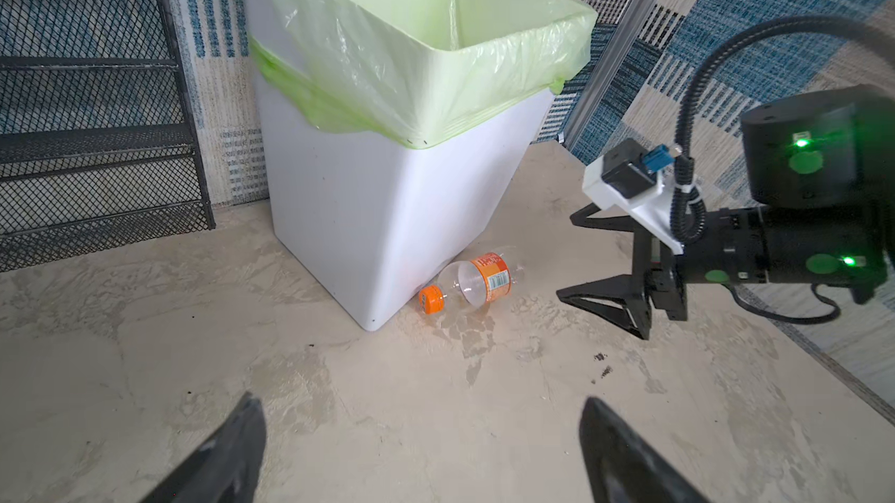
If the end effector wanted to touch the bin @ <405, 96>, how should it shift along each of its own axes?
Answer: left by 8 millimetres, up by 48 millimetres, forward by 165 millimetres
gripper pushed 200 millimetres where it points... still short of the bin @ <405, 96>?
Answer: no
